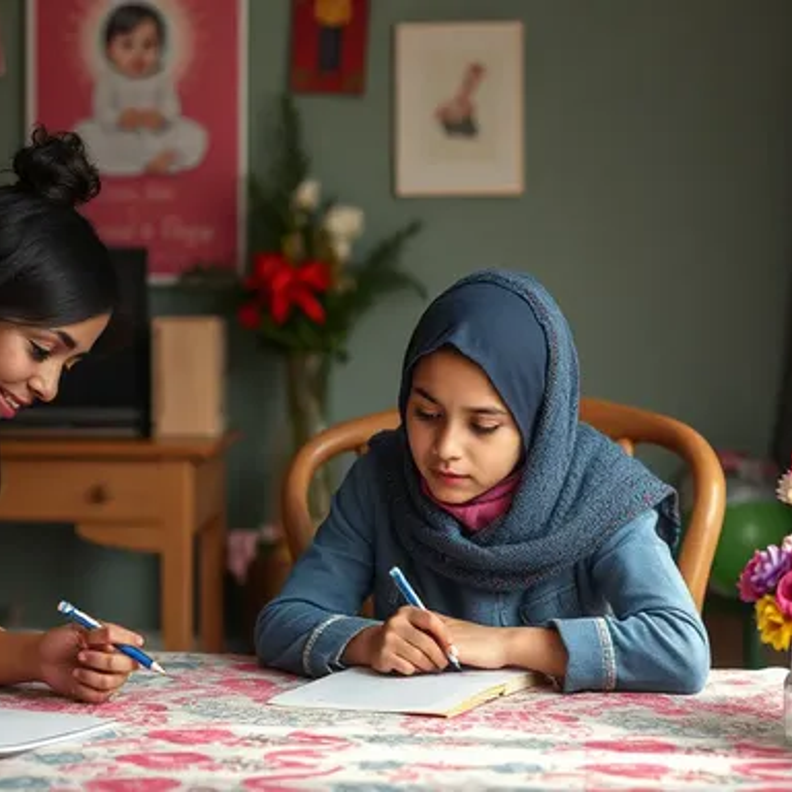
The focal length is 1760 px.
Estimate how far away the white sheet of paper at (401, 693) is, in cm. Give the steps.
Opposite edges: (279, 693), (512, 693)
Real size ≈ 22.0 cm
Size in pixels = 512 − 279 = 233 px
Depth = focal length × real size / size in pixels = 1760 × 22.0 / 233 = 166.2 cm
